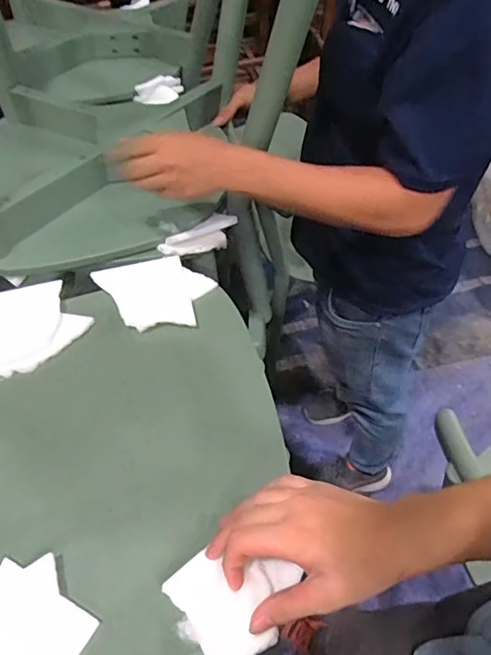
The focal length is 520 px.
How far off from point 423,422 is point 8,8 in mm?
1580

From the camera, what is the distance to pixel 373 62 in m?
0.612

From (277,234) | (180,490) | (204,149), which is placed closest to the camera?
(180,490)

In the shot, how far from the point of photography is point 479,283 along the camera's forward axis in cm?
203.6

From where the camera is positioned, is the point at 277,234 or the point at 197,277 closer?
the point at 197,277

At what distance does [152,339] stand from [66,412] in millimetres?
130

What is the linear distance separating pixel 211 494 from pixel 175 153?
1.222 feet

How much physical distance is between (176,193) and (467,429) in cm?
131.0

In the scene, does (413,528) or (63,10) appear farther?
(63,10)

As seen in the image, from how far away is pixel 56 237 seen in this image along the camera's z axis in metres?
0.755

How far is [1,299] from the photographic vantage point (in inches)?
25.64

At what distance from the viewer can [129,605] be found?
17.42 inches

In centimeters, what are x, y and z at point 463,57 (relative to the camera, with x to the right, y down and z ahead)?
(24.9, -30.8, 59.0)

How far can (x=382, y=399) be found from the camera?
107.2 cm

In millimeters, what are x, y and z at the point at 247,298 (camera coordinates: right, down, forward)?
(4, -53, 950)

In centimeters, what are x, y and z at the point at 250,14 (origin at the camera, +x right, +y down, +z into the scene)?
(2.3, -144.3, 237.9)

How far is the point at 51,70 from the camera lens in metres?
1.061

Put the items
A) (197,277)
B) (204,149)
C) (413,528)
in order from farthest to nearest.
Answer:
(197,277)
(204,149)
(413,528)

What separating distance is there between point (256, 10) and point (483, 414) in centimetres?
197.5

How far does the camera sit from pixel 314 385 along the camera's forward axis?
68.24 inches

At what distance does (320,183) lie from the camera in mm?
606

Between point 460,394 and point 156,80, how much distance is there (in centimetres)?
131.1

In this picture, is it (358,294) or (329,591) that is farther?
(358,294)
